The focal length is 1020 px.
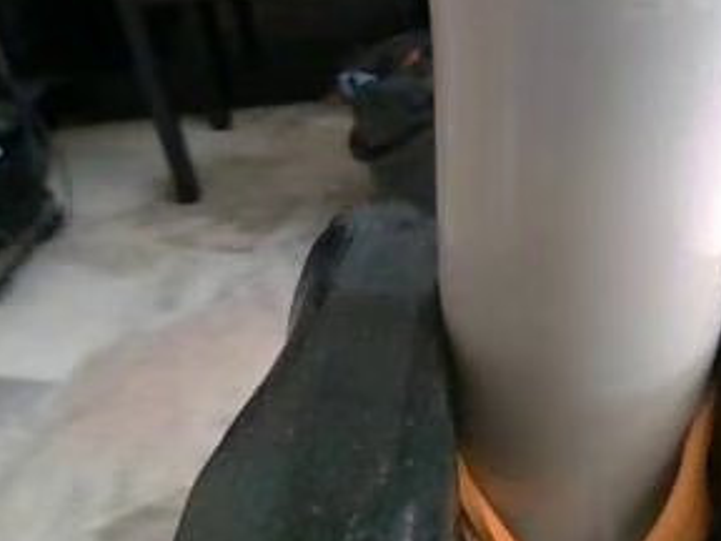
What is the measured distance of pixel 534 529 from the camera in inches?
2.99

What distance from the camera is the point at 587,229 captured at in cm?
6.1

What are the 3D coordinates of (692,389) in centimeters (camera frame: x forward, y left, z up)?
(6.9, -2.3, -0.8)

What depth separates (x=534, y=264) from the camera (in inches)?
2.50

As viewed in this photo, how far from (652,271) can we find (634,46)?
0.047 ft

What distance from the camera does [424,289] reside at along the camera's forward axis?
74 millimetres

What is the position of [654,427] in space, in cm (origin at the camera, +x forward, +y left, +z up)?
(6.9, -2.0, -1.1)

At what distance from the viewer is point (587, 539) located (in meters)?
0.075

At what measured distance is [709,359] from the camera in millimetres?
69

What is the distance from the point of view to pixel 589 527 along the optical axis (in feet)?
0.243

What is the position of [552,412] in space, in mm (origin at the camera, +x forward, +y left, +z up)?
(69, -13, -9)

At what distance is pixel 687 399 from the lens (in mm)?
69

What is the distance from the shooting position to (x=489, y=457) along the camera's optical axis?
7.4 cm
